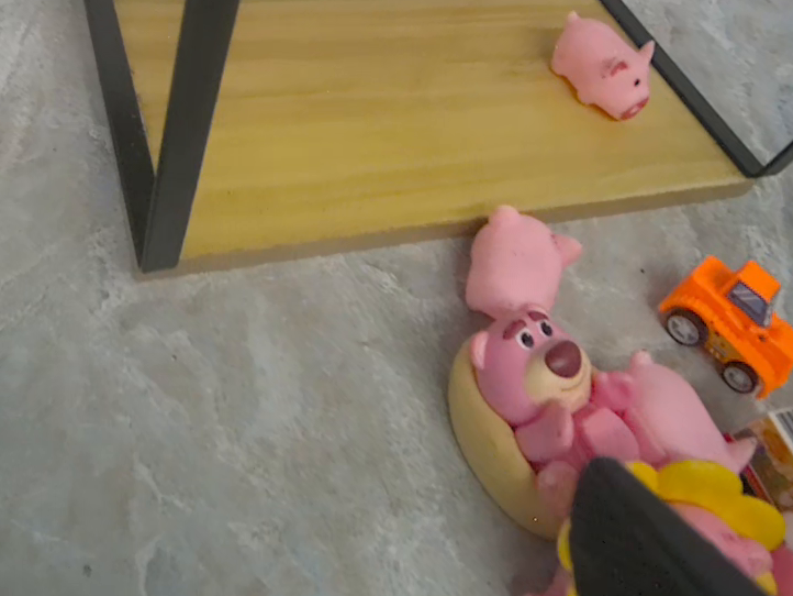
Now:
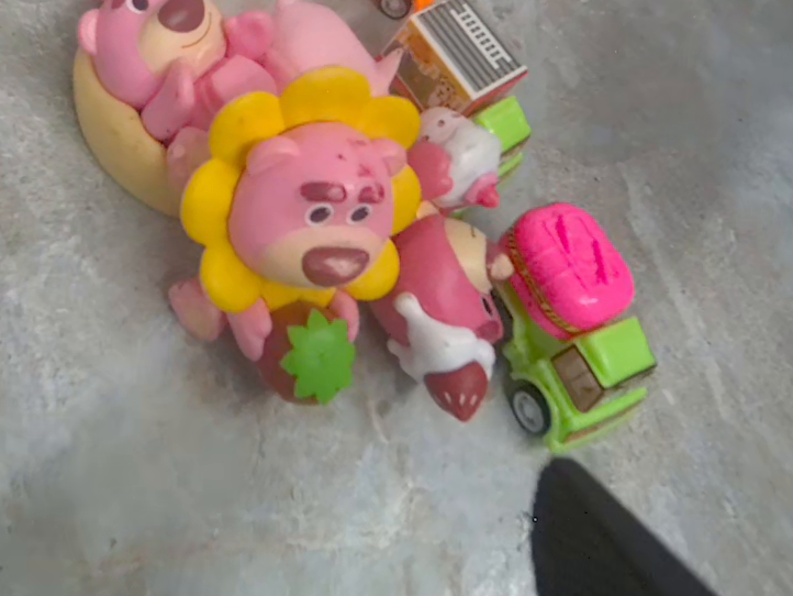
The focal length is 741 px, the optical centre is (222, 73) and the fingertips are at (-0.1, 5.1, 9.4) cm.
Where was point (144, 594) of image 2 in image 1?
out of view
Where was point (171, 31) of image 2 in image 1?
[553, 373]
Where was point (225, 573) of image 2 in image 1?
out of view
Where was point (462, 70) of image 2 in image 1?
out of view
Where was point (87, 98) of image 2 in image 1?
[463, 399]
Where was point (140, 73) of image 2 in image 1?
[521, 400]
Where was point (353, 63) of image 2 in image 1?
[715, 449]
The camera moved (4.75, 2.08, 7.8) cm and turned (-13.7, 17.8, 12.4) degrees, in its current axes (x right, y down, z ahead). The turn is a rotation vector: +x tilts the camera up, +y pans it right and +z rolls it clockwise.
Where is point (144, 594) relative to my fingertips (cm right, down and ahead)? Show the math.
Match in image 1: out of view, so can't triangulate
Estimated depth ≈ 14.9 cm
Right of the camera ≈ -1.6 cm
Down from the camera ≈ 9.8 cm
From the fingertips = (right, down, depth) − fingertips = (-1.6, 9.8, 14.9) − (-0.1, 5.1, 9.4) = (-1.5, 4.7, 5.5) cm
Is that point where the fingertips would close? no
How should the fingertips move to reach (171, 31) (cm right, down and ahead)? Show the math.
Match in image 1: (553, 373)
Lens distortion: small
With the camera's turn undone = (553, 373) rotated by (13.7, -17.8, -12.4) degrees = (324, 122)
Disparity in x = 324 − 171 = 153 px
Pixels from centre = 324 − 222 = 102 px
Depth = (focal length × move right − pixels from centre × move ahead) / disparity = (741 × 4.75 − 102 × 7.8) / 153 = (3519.75 − 795.6) / 153 = 2724.15 / 153 = 17.8 cm
Right of the camera = (x − centre x) × depth / focal length = (171 − 222) × 17.8 / 741 = -1.2 cm
Down from the camera = (y − centre y) × depth / focal length = (31 − 73) × 17.8 / 741 = -1.0 cm
From the fingertips = (right, down, depth) − fingertips = (-1.2, -1.0, 17.8) − (-0.1, 5.1, 9.4) = (-1.1, -6.1, 8.4) cm
Is that point where the fingertips would close? no
